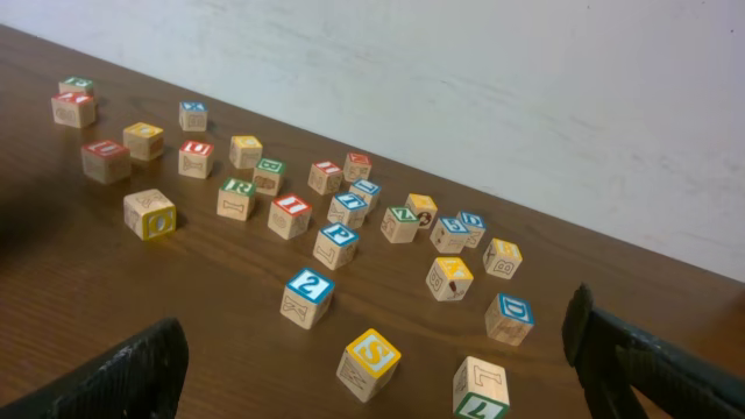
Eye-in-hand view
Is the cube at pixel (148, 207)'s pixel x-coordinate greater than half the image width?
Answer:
no
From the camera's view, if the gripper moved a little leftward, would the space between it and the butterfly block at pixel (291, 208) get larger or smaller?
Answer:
smaller
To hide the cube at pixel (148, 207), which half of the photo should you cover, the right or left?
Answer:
left
